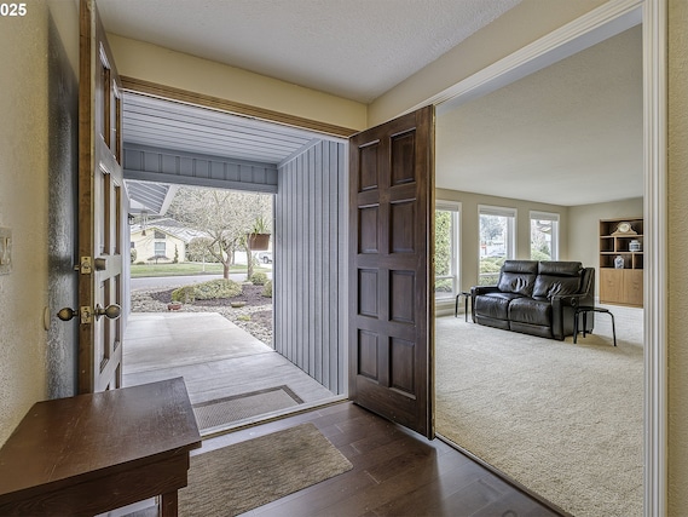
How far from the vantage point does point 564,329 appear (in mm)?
4860

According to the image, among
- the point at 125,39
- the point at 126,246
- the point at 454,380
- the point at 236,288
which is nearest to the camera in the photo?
the point at 125,39

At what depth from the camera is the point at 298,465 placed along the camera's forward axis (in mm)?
1998

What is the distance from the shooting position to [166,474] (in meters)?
0.93

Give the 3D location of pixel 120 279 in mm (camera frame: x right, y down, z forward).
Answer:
(-1273, 117, 2076)

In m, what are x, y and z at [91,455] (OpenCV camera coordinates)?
(-0.61, 0.48, 0.88)

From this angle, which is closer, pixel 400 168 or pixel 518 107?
pixel 400 168

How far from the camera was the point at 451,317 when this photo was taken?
265 inches

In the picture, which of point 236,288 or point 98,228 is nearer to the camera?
point 98,228

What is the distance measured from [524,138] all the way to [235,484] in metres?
4.15

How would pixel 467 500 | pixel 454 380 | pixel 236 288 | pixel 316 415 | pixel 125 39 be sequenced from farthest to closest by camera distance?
pixel 236 288, pixel 454 380, pixel 316 415, pixel 125 39, pixel 467 500

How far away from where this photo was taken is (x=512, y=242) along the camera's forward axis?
8.02 metres

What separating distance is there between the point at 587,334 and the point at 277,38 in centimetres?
557

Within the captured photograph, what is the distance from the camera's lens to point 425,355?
2.19 m

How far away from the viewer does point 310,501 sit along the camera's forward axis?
1720 mm

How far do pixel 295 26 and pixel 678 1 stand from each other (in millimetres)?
1670

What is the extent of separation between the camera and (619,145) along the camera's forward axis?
4086mm

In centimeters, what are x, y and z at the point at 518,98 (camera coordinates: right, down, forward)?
(146, -133, 290)

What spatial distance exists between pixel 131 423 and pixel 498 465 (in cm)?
190

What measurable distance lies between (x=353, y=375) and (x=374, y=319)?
550mm

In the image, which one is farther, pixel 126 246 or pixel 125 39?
pixel 126 246

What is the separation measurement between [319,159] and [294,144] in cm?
45

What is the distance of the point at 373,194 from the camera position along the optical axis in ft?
8.44
